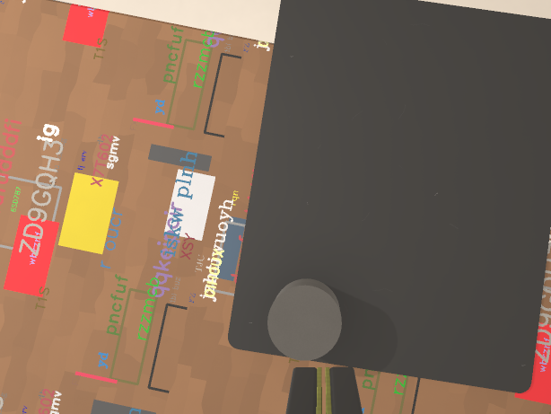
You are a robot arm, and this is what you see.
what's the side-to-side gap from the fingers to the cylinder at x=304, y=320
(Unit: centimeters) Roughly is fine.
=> 1 centimeter to the left.
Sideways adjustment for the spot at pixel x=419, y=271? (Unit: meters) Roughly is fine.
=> 0.07 meters to the right.
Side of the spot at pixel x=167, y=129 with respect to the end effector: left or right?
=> Left.
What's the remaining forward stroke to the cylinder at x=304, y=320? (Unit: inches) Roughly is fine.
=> 6 inches.
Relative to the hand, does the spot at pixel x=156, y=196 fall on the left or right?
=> Left.
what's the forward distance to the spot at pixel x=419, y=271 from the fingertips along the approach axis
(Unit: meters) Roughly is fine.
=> 0.18 meters.
